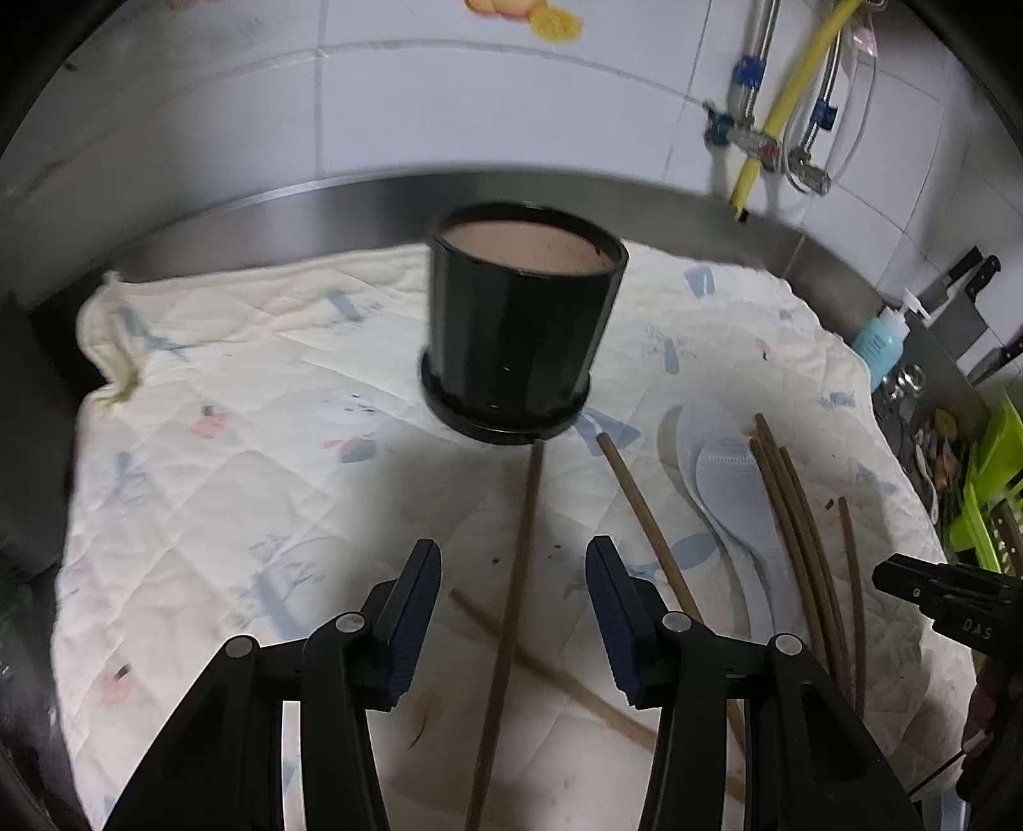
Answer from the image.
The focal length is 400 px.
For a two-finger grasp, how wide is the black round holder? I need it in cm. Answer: 9.2 cm
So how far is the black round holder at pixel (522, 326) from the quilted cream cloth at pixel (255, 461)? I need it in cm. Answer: 16.9 cm
